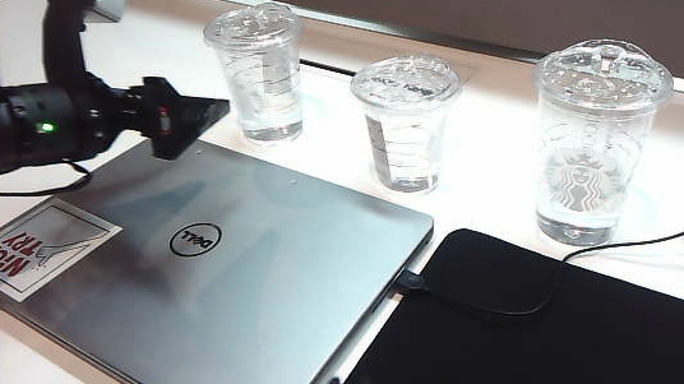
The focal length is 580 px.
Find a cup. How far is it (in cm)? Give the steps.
Position in the image: (406, 93)
Edges: (397, 57), (436, 183)
Apparent size = √((436 - 397)² + (183 - 57)²) = 132 px
Physical size ≈ 12.1 cm
Distance = focal length × physical size / apparent size = 580 × 12.1 / 132 = 53.2 cm
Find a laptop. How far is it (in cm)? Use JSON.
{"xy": [211, 274], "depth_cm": 43.8}
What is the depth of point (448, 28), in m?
0.797
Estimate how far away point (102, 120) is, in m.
0.427
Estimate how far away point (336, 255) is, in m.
0.452
